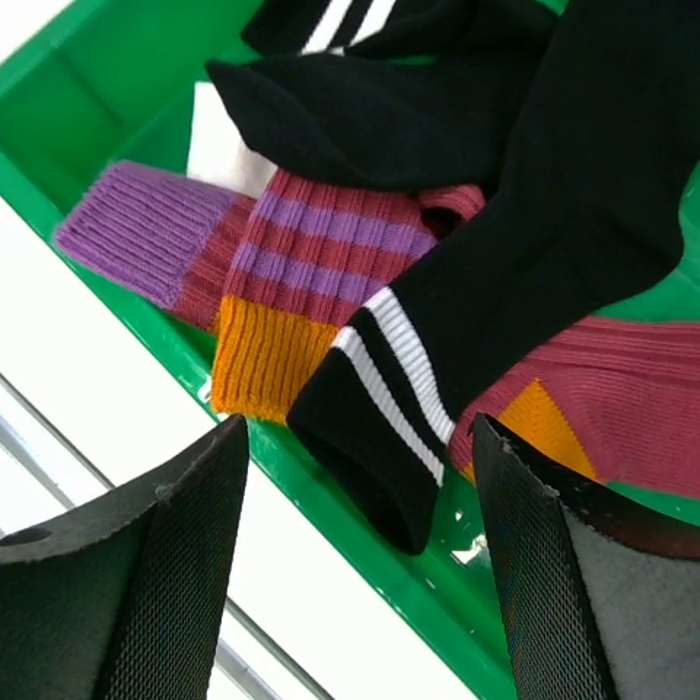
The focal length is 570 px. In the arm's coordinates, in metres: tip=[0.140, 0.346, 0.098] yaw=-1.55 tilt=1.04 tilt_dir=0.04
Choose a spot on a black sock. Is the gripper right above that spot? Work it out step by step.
Black sock: at (340, 120)
Going straight down, the gripper lands at: (360, 433)
Gap right in the image: about -0.006 m
Gap up in the image: about 0.096 m
Image right, in the arm's axes = (cos(yaw), sin(yaw)) = (cos(-1.55), sin(-1.55)) = (0.021, -1.000)
Image up, in the arm's axes = (-sin(yaw), cos(yaw)) = (1.000, 0.021)
Move = gap right * image right + gap up * image up = -0.006 * (0.021, -1.000) + 0.096 * (1.000, 0.021) = (0.096, 0.008) m
Target = tip + move = (0.140, 0.346) + (0.096, 0.008) = (0.236, 0.354) m
Distance to move = sqrt(0.096^2 + 0.008^2) = 0.096 m
Lined up (within 0.02 m)? 0.096 >= 0.02, so no
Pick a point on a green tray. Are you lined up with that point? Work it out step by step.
Green tray: at (96, 91)
Going straight down, the gripper lands at: (360, 433)
Gap right in the image: about -0.107 m
Gap up in the image: about 0.137 m
Image right, in the arm's axes = (cos(yaw), sin(yaw)) = (cos(-1.55), sin(-1.55)) = (0.021, -1.000)
Image up, in the arm's axes = (-sin(yaw), cos(yaw)) = (1.000, 0.021)
Move = gap right * image right + gap up * image up = -0.107 * (0.021, -1.000) + 0.137 * (1.000, 0.021) = (0.135, 0.110) m
Target = tip + move = (0.140, 0.346) + (0.135, 0.110) = (0.275, 0.456) m
Distance to move = sqrt(0.135^2 + 0.110^2) = 0.174 m
Lined up (within 0.02 m)? 0.174 >= 0.02, so no
